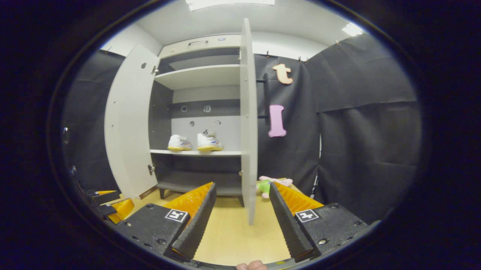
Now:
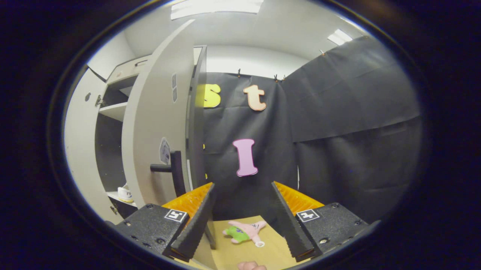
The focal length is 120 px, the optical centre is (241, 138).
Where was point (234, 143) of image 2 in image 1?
[267, 108]
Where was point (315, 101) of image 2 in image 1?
[333, 78]
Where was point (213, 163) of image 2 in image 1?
hidden
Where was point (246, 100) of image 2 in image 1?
[276, 75]
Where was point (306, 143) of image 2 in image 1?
[327, 113]
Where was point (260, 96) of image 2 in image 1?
[287, 72]
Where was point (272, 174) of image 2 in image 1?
[298, 138]
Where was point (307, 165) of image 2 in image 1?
[328, 133]
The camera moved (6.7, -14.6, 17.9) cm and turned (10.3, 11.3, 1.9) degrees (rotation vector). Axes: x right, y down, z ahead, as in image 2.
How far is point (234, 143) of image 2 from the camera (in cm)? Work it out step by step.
Same point in image 1: (267, 108)
Lens distortion: too large to triangulate
Depth by eye ≈ 83.1 cm
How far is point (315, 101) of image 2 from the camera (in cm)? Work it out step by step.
Same point in image 1: (333, 78)
Lens distortion: too large to triangulate
Depth by eye ≈ 72.6 cm
